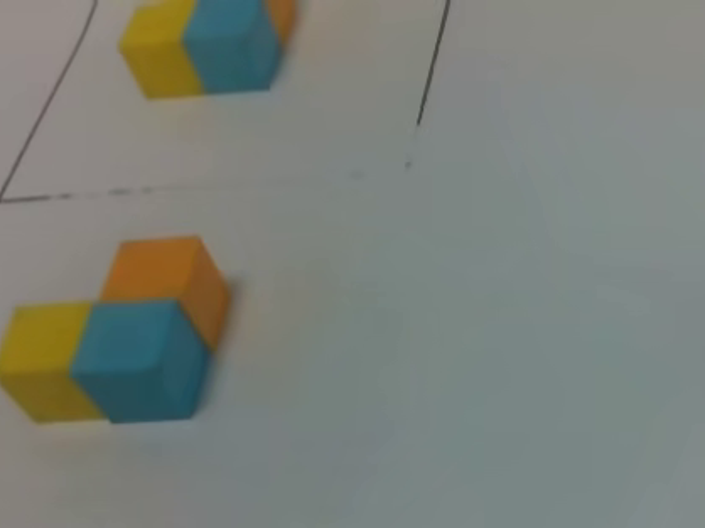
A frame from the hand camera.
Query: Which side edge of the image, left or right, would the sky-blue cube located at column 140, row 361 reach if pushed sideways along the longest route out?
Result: right
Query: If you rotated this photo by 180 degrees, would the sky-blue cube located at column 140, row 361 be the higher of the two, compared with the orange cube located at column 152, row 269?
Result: yes
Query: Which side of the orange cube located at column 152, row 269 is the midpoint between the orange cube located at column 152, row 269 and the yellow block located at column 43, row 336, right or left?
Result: left
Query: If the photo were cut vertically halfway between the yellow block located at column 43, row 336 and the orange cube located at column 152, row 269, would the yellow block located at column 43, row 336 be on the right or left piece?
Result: left
